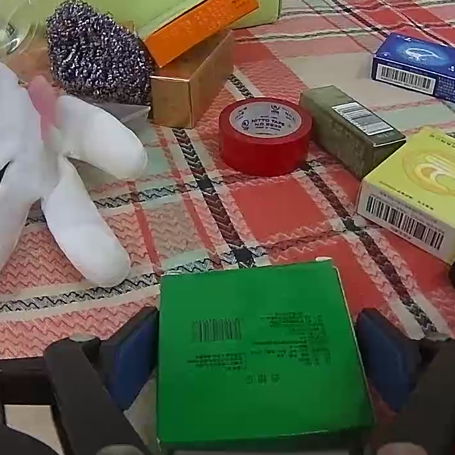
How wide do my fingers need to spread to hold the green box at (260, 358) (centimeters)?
~5.5 centimeters
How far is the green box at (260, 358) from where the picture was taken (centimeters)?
~12.4 centimeters
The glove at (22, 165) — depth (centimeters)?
~18.2 centimeters
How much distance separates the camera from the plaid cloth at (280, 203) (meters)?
~0.210 meters
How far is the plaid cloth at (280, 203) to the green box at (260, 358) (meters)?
~0.095 meters
